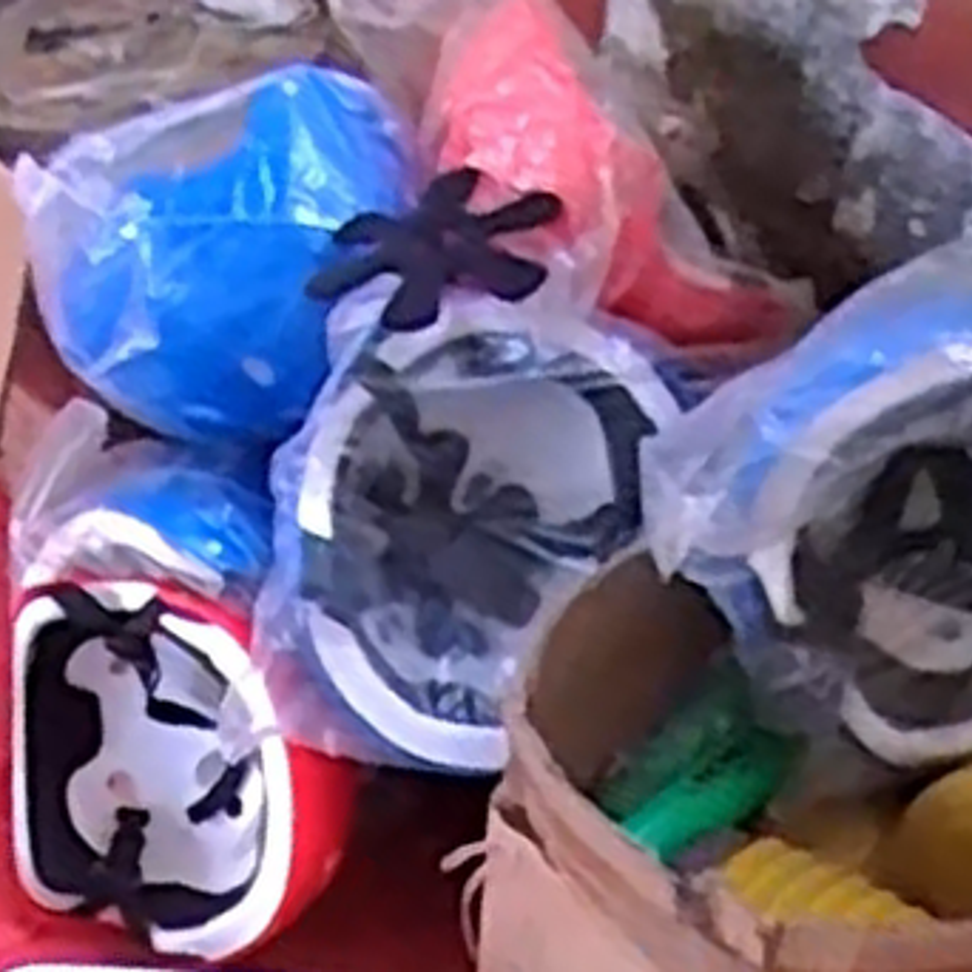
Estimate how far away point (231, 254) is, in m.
0.904
